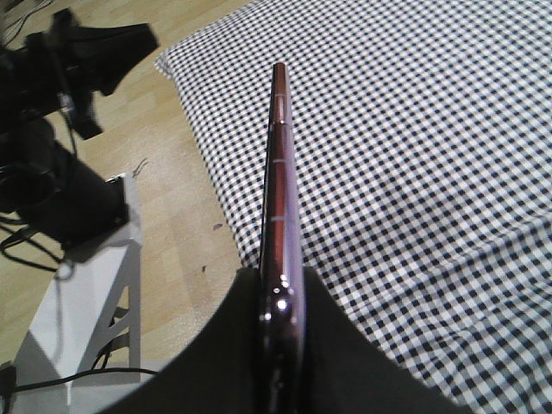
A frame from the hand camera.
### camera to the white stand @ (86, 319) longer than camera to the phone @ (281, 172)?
Yes.

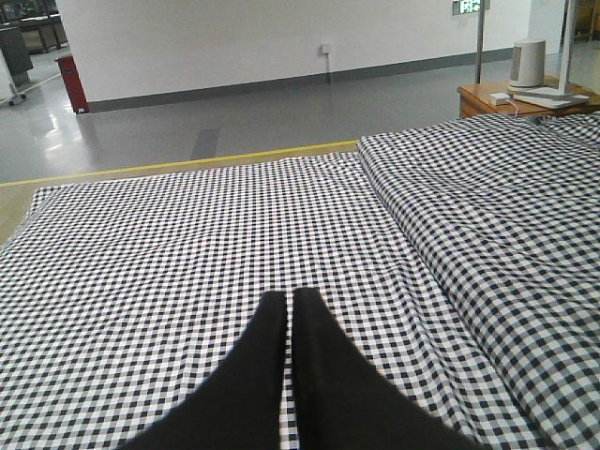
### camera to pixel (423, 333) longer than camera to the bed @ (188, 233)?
No.

